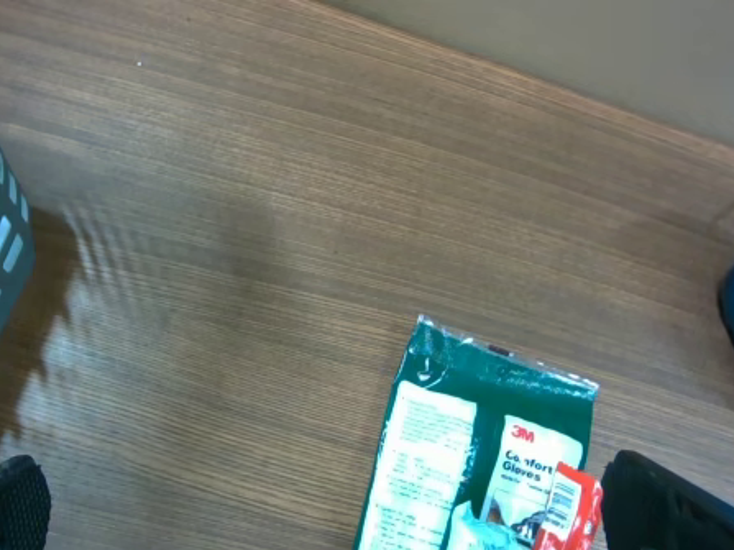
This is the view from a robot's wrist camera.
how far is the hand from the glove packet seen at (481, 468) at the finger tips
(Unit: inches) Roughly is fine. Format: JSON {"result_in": 10}
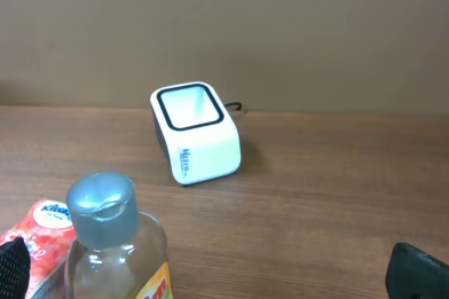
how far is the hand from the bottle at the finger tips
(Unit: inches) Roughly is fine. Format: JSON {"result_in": 4}
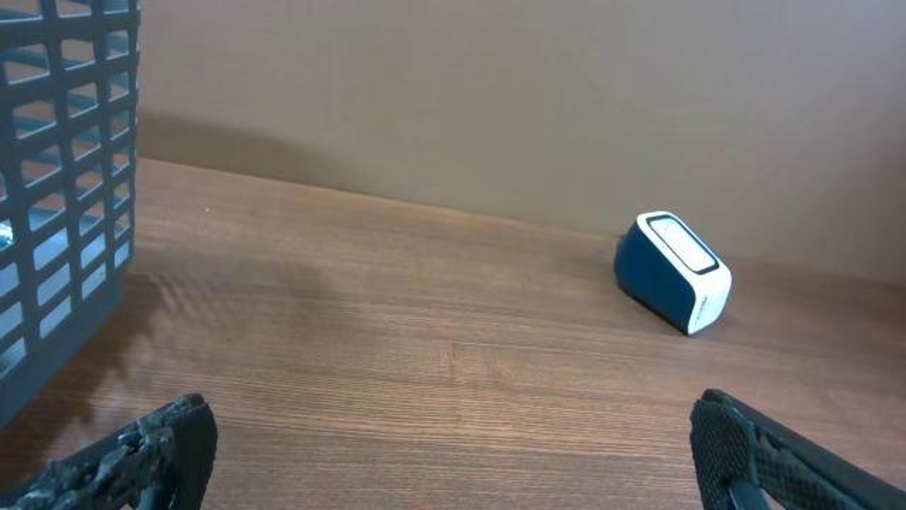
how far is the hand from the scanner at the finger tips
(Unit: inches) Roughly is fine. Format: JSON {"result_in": 17}
